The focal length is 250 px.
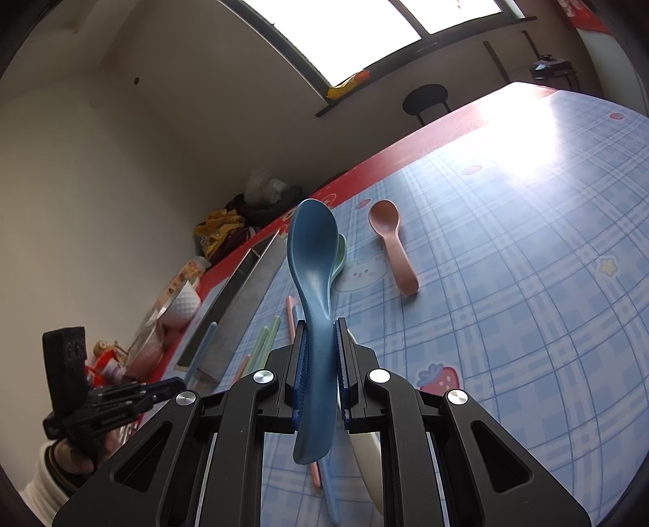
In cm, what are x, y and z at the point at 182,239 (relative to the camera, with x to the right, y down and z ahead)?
(-67.8, -14.7, 110.4)

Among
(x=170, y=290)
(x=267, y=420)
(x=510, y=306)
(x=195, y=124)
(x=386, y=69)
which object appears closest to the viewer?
(x=267, y=420)

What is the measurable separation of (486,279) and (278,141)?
133.7cm

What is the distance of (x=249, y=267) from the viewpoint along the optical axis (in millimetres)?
470

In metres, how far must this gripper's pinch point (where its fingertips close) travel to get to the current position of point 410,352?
0.064

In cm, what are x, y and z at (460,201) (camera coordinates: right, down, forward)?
(14.3, -6.9, 22.1)

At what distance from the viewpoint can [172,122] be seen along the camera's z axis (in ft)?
3.891

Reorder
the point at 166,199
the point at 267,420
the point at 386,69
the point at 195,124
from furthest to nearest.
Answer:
1. the point at 195,124
2. the point at 166,199
3. the point at 386,69
4. the point at 267,420

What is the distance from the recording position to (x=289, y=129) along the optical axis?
1.180 m

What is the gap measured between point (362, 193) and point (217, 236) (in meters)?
0.828

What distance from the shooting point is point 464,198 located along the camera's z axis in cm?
22.0

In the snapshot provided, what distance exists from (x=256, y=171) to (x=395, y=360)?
122.6 cm

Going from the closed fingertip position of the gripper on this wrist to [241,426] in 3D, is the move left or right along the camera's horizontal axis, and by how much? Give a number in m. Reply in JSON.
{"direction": "left", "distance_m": 0.022}

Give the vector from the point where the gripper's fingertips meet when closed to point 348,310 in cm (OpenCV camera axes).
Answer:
(2.5, 0.0, 9.4)

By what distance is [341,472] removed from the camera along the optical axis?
11.2 centimetres

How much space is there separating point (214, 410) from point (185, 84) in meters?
1.692

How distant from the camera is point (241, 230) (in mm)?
1032

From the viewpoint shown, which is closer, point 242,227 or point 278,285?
point 278,285

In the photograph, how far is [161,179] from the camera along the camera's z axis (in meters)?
1.097

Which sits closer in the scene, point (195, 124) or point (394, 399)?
point (394, 399)

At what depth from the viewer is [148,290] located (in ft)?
2.844

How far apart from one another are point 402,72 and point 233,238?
1130 millimetres

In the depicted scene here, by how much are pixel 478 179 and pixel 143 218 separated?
124.5 centimetres

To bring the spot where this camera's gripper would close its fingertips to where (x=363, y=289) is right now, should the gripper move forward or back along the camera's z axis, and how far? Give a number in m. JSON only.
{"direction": "forward", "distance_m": 0.102}

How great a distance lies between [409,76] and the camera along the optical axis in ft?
2.934

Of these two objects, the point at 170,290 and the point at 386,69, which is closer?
the point at 170,290

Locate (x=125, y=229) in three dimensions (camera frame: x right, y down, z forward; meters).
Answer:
(-0.858, -0.176, 0.853)
